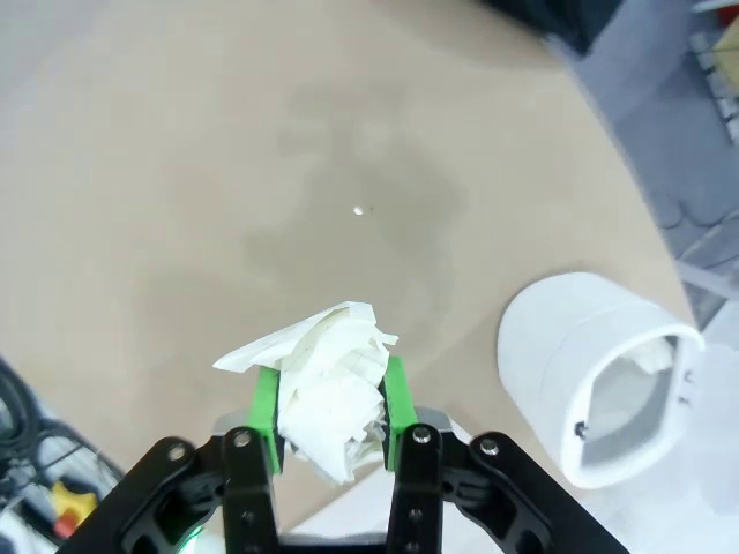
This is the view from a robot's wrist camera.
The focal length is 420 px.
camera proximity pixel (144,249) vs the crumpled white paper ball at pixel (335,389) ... the crumpled white paper ball at pixel (335,389)
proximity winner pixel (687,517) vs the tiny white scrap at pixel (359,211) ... the tiny white scrap at pixel (359,211)
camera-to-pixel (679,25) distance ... 107.1 centimetres
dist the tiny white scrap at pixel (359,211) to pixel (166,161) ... 15.9 centimetres
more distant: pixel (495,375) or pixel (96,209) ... pixel (495,375)
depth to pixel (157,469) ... 8.8 centimetres
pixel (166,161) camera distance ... 29.3 centimetres
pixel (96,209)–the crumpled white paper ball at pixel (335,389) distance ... 29.7 centimetres
